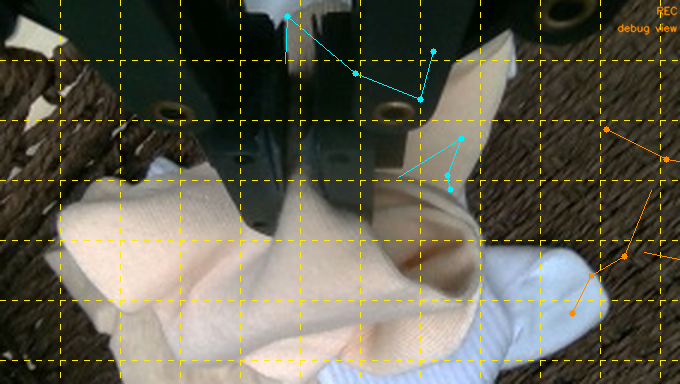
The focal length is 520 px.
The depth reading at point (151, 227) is 12.3 cm.
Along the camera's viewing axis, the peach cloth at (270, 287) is 11.1 cm out.
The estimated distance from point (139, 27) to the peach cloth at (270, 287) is 6.5 cm.
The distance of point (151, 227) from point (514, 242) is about 12.9 cm.
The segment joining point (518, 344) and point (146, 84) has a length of 15.5 cm.
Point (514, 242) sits 19.0 cm from the camera.
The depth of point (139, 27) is 5.9 cm.
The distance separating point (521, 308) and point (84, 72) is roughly 16.7 cm.
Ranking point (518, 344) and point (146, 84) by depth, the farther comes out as point (518, 344).
